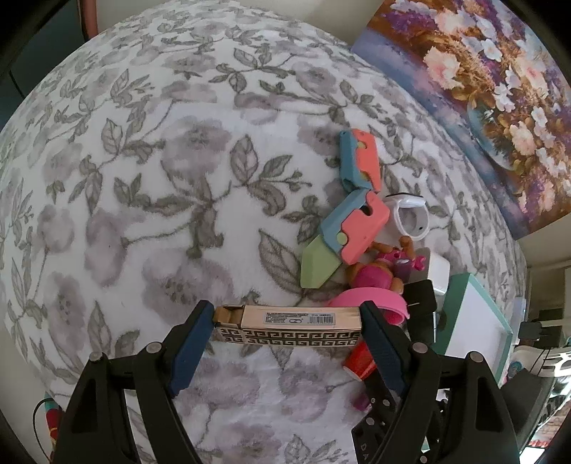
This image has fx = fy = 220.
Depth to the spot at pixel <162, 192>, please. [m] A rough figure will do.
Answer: 0.15 m.
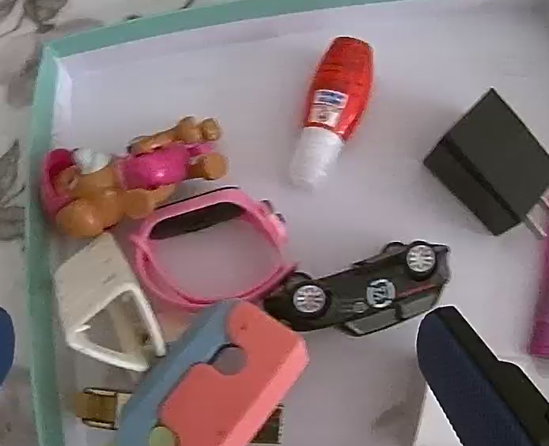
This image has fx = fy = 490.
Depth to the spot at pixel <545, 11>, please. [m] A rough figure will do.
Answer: 0.24 m.
